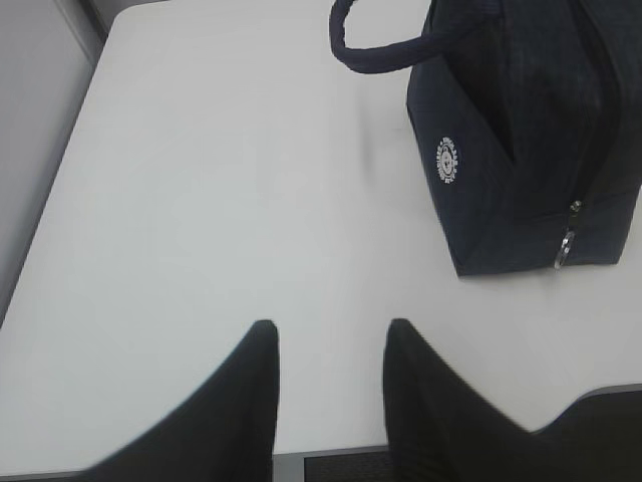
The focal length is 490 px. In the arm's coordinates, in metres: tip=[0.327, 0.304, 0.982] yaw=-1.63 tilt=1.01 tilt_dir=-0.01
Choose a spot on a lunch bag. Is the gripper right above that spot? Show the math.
Lunch bag: pixel (532, 151)
Where the gripper would land: below the image
Offset right in the image ≈ 0.110 m
Offset up in the image ≈ 0.161 m
Image right, in the arm's axes = (cos(yaw), sin(yaw)) = (cos(-1.63), sin(-1.63)) = (-0.059, -0.998)
Image up, in the arm's axes = (-sin(yaw), cos(yaw)) = (0.998, -0.059)
Move = offset right * image right + offset up * image up = 0.110 * (-0.059, -0.998) + 0.161 * (0.998, -0.059) = (0.154, -0.119) m
Target = tip + move = (0.327, 0.304) + (0.154, -0.119) = (0.481, 0.185) m
Length of the move = sqrt(0.154^2 + (-0.119)^2) = 0.195 m
Lined up (within 0.02 m)? 0.195 >= 0.02, so no
